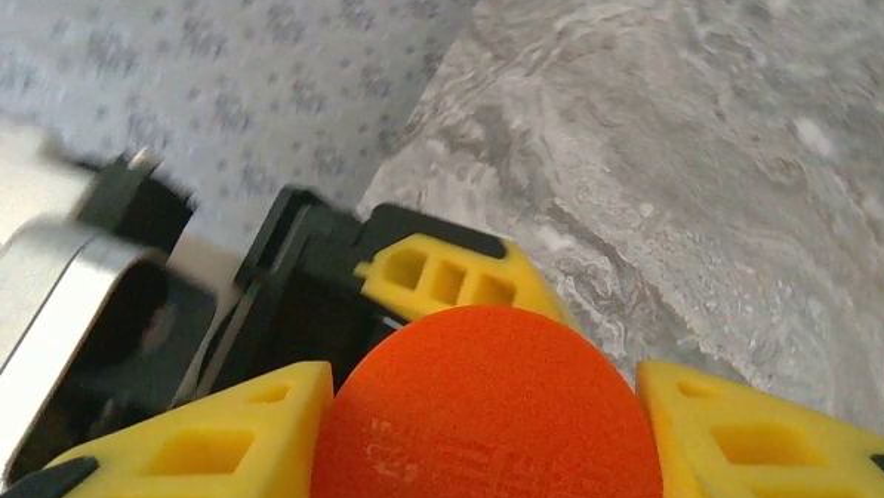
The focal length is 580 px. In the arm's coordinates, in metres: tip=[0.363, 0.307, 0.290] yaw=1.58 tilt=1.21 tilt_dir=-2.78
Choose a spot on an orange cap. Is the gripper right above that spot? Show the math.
Orange cap: pixel (484, 417)
Spot straight below the gripper: (482, 393)
Error right in the image: about 0.007 m
Error up in the image: about -0.006 m
Image right, in the arm's axes = (cos(yaw), sin(yaw)) = (cos(1.58), sin(1.58)) = (-0.009, 1.000)
Image up, in the arm's axes = (-sin(yaw), cos(yaw)) = (-1.000, -0.009)
Move = error right * image right + error up * image up = 0.007 * (-0.009, 1.000) + (-0.006) * (-1.000, -0.009) = (0.006, 0.007) m
New position = tip + move = (0.363, 0.307) + (0.006, 0.007) = (0.369, 0.314) m
Distance to move = sqrt(0.006^2 + 0.007^2) = 0.009 m
Lined up (within 0.02 m)? 0.009 < 0.02, so yes
